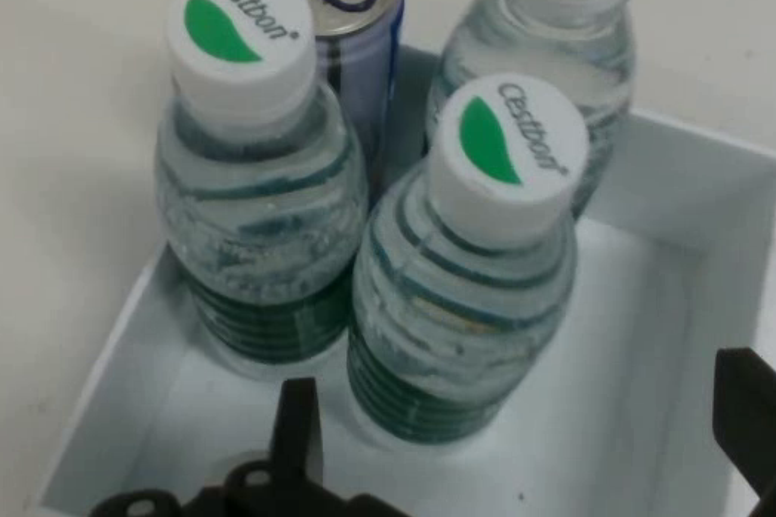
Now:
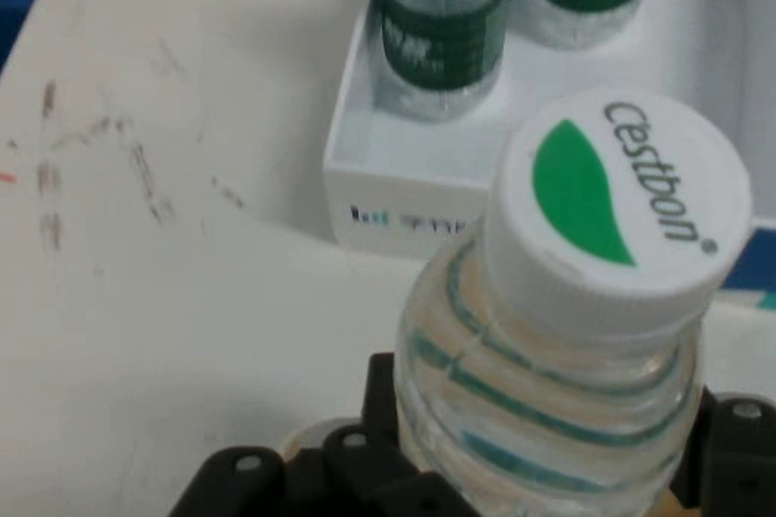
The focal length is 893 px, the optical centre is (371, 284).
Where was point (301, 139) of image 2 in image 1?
[83, 370]
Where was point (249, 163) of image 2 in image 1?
[3, 394]
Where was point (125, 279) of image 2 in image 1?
out of view
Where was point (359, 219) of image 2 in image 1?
out of view
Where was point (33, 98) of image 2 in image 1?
out of view
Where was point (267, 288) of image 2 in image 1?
out of view
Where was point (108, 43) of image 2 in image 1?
out of view
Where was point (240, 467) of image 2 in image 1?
on the gripper
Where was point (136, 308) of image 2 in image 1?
out of view
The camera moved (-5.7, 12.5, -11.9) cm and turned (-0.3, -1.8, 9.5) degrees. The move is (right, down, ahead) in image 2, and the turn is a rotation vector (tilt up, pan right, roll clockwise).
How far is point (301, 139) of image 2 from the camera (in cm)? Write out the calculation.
Match in image 1: (83, 370)
Lens distortion: small
Corrected for the turn = (83, 370) rotated by (0.3, 1.8, -9.5) degrees = (131, 408)
Disparity in y = 408 - 139 = 269 px
Pixels from centre = 408 - 284 = 124 px
Depth = (focal length × move down - pixels from centre × move ahead) / disparity = (893 × 12.5 - 124 × (-11.9)) / 269 = (11162.5 - (-1475.6)) / 269 = 12638.1 / 269 = 47.0 cm
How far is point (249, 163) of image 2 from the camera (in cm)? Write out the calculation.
Match in image 1: (3, 394)
Lens distortion: small
Corrected for the turn = (3, 394) rotated by (0.3, 1.8, -9.5) degrees = (58, 444)
Disparity in y = 444 - 163 = 281 px
Pixels from centre = 444 - 284 = 160 px
Depth = (focal length × move down - pixels from centre × move ahead) / disparity = (893 × 12.5 - 160 × (-11.9)) / 281 = (11162.5 - (-1904)) / 281 = 13066.5 / 281 = 46.5 cm
